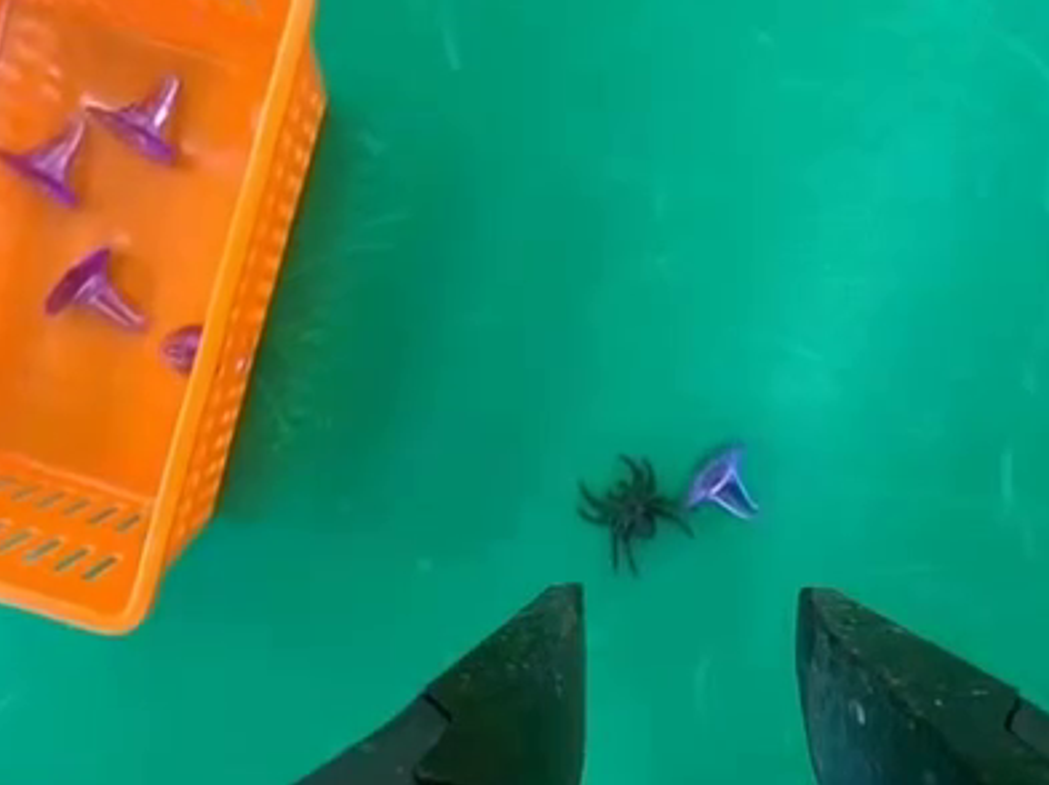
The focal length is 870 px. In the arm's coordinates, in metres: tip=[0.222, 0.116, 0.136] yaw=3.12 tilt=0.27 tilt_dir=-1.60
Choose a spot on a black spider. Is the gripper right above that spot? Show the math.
Black spider: pixel (628, 505)
Where the gripper would land: (652, 498)
Offset right in the image ≈ -0.006 m
Offset up in the image ≈ -0.002 m
Image right, in the arm's axes = (cos(yaw), sin(yaw)) = (cos(3.12), sin(3.12)) = (-1.000, 0.022)
Image up, in the arm's axes = (-sin(yaw), cos(yaw)) = (-0.022, -1.000)
Move = offset right * image right + offset up * image up = -0.006 * (-1.000, 0.022) + (-0.002) * (-0.022, -1.000) = (0.006, 0.002) m
Goal = tip + move = (0.222, 0.116) + (0.006, 0.002) = (0.228, 0.118) m
Distance to move = sqrt(0.006^2 + 0.002^2) = 0.006 m
Lined up (within 0.02 m)? 0.006 < 0.02, so yes
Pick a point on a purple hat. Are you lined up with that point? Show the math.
Purple hat: pixel (719, 484)
Where the gripper would land: (652, 498)
Offset right in the image ≈ 0.019 m
Offset up in the image ≈ 0.004 m
Image right, in the arm's axes = (cos(yaw), sin(yaw)) = (cos(3.12), sin(3.12)) = (-1.000, 0.022)
Image up, in the arm's axes = (-sin(yaw), cos(yaw)) = (-0.022, -1.000)
Move = offset right * image right + offset up * image up = 0.019 * (-1.000, 0.022) + 0.004 * (-0.022, -1.000) = (-0.019, -0.004) m
Goal = tip + move = (0.222, 0.116) + (-0.019, -0.004) = (0.203, 0.112) m
Distance to move = sqrt((-0.019)^2 + (-0.004)^2) = 0.019 m
Lined up (within 0.02 m)? 0.019 < 0.02, so yes
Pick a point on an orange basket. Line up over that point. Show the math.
Orange basket: pixel (9, 303)
Where the gripper would land: (652, 498)
Offset right in the image ≈ -0.175 m
Offset up in the image ≈ 0.055 m
Image right, in the arm's axes = (cos(yaw), sin(yaw)) = (cos(3.12), sin(3.12)) = (-1.000, 0.022)
Image up, in the arm's axes = (-sin(yaw), cos(yaw)) = (-0.022, -1.000)
Move = offset right * image right + offset up * image up = -0.175 * (-1.000, 0.022) + 0.055 * (-0.022, -1.000) = (0.174, -0.059) m
Goal = tip + move = (0.222, 0.116) + (0.174, -0.059) = (0.396, 0.057) m
Distance to move = sqrt(0.174^2 + (-0.059)^2) = 0.184 m
Lined up already (within 0.02 m)? 0.184 >= 0.02, so no
